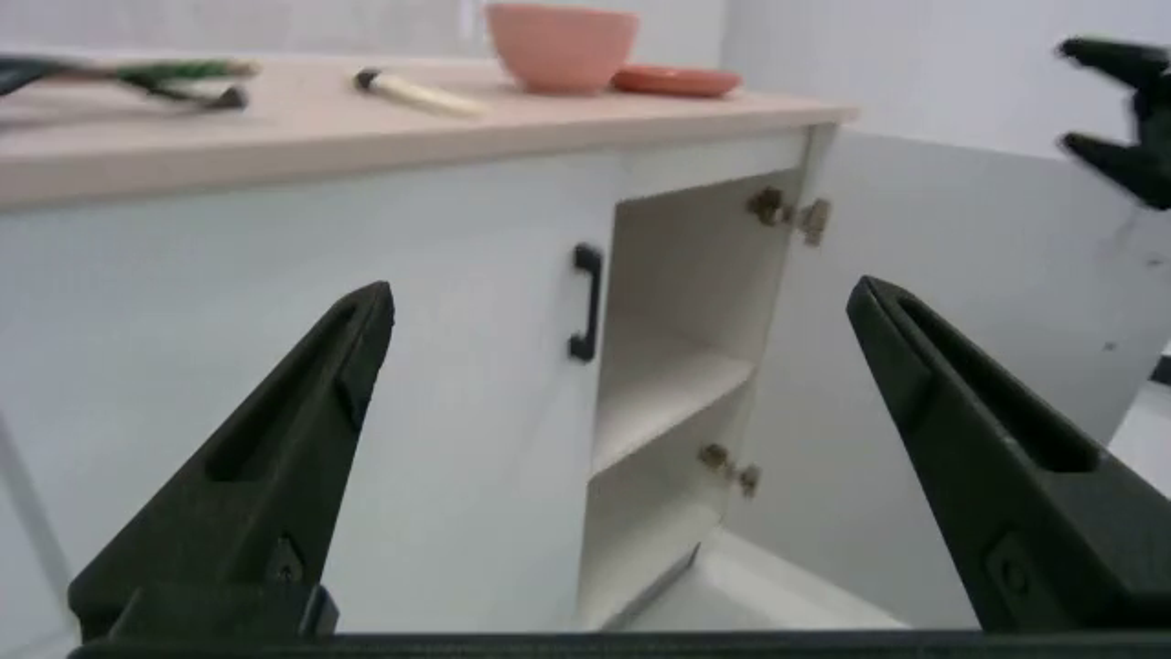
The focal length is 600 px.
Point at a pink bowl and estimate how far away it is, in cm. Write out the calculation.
Pixel: (562, 44)
Edge pixels: (495, 45), (628, 55)
Size in pixels = √((628 − 495)² + (55 − 45)²) = 133 px
True size ≈ 12.5 cm
Distance from the camera = focal length × true size / size in pixels = 600 × 12.5 / 133 = 56.4 cm
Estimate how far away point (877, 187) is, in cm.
72.5
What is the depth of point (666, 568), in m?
0.893
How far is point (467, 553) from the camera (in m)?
0.520
